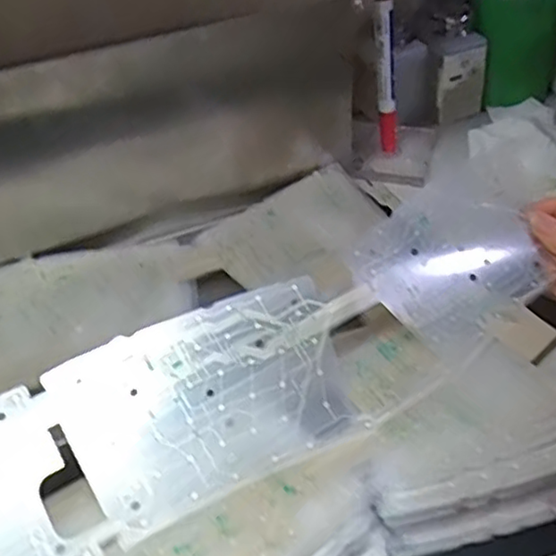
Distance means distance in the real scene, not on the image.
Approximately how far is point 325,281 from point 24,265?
0.236m

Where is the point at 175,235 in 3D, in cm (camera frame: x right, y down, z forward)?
(-8.4, -3.5, 54.2)

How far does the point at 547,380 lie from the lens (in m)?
0.376

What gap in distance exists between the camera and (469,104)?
64.7 centimetres

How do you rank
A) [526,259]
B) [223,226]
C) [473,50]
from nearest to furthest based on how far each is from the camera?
[526,259]
[223,226]
[473,50]

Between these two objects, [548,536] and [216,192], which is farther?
[216,192]

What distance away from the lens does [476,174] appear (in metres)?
0.580

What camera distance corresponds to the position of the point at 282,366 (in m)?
0.377

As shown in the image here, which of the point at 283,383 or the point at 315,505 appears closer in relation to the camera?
the point at 315,505

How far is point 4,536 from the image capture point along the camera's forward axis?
315mm

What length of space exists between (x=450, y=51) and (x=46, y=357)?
0.448 metres

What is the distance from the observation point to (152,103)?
485 mm

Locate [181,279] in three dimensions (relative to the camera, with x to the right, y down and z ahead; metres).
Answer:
(-0.074, 0.001, 0.507)

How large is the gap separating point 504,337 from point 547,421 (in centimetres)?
5.9

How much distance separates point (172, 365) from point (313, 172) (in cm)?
26.6

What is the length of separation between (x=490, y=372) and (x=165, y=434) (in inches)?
7.42

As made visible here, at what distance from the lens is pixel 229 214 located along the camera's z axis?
56.0 centimetres

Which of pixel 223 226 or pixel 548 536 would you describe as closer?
pixel 548 536

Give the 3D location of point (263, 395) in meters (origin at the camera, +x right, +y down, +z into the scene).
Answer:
(-0.008, 0.066, 0.369)

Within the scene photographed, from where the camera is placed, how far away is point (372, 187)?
1.946 ft

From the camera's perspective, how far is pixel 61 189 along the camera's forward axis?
504mm

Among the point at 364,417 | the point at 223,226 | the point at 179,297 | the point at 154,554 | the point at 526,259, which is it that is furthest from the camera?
the point at 223,226

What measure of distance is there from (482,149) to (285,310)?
31.4 cm
